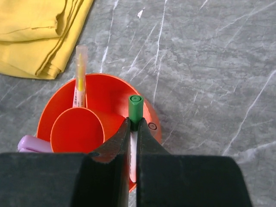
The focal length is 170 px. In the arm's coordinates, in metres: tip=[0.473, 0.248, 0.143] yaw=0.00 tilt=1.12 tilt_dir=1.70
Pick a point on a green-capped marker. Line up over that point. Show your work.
Green-capped marker: at (135, 108)
Spot straight below the gripper: (158, 131)
Gap right in the image ≈ 0.006 m (as if seen from straight overhead; perspective puts the point's pixel left of the landing spot)
Gap up in the image ≈ 0.010 m
Image right, in the arm's axes = (cos(yaw), sin(yaw)) = (cos(0.00), sin(0.00)) = (1.000, 0.000)
Image up, in the arm's axes = (-sin(yaw), cos(yaw)) = (0.000, 1.000)
Move = gap right × image right + gap up × image up = 0.006 × (1.000, 0.000) + 0.010 × (0.000, 1.000) = (0.006, 0.010) m
Goal = tip + move = (0.473, 0.248) + (0.006, 0.010) = (0.479, 0.258) m
Distance to move = √(0.006² + 0.010²) = 0.012 m
Lined up before moving (within 0.02 m)? 0.012 < 0.02, so yes
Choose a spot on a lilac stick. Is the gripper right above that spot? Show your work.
Lilac stick: at (32, 143)
Spot straight below the gripper: (158, 131)
Gap right in the image ≈ -0.122 m
Gap up in the image ≈ -0.019 m
Image right, in the arm's axes = (cos(yaw), sin(yaw)) = (cos(0.00), sin(0.00)) = (1.000, 0.000)
Image up, in the arm's axes = (-sin(yaw), cos(yaw)) = (0.000, 1.000)
Move = gap right × image right + gap up × image up = -0.122 × (1.000, 0.000) + (-0.019) × (0.000, 1.000) = (-0.122, -0.019) m
Goal = tip + move = (0.473, 0.248) + (-0.122, -0.019) = (0.351, 0.229) m
Distance to move = √((-0.122)² + (-0.019)²) = 0.123 m
Lined up (within 0.02 m)? 0.123 ≥ 0.02, so no
